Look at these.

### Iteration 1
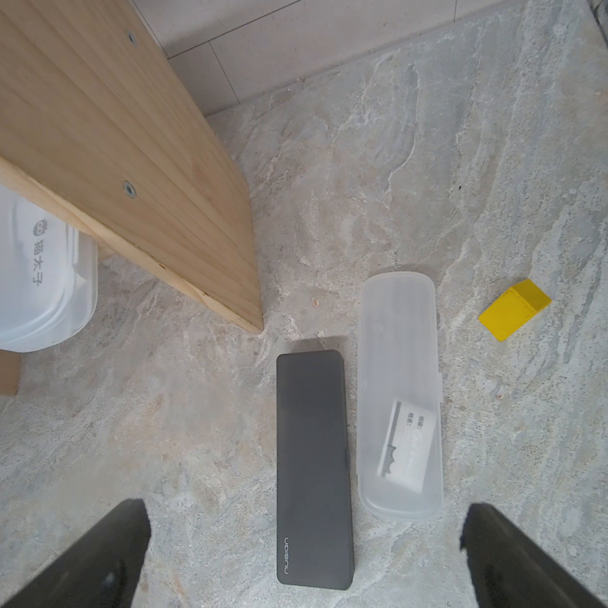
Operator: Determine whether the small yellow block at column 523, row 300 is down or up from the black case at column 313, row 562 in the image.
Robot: up
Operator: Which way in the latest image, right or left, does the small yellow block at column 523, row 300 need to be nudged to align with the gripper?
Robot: left

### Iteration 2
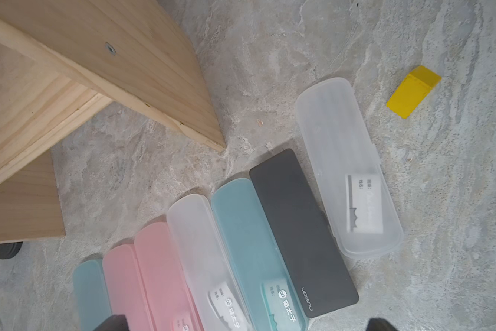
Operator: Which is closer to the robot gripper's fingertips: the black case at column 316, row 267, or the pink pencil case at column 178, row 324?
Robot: black case
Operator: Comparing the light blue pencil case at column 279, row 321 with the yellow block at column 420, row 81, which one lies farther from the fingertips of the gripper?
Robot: yellow block
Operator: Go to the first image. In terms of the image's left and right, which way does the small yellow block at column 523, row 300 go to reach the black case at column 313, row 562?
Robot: left
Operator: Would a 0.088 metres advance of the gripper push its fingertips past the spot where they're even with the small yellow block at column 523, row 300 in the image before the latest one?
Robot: No.
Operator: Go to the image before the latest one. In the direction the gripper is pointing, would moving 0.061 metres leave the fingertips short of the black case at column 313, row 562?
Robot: Yes.
